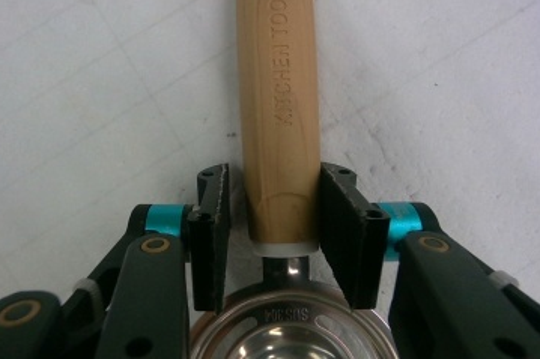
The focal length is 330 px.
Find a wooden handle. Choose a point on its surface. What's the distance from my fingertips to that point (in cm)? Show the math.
Where the fingertips would meet: pixel (264, 197), depth ≈ 11.2 cm
Wooden handle: pixel (276, 20), depth ≈ 8.2 cm
Ahead = object depth - fingertip depth = 8.2 - 11.2 = -3.0 cm
Right of the fingertips ≈ 0.1 cm
Down from the fingertips ≈ -4.7 cm
Distance = √(ahead² + right² + down²) = √((-3.0)² + 0.1² + (-4.7)²) = 5.6 cm
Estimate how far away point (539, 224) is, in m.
0.107
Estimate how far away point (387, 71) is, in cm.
10.5
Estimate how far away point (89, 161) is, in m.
0.103
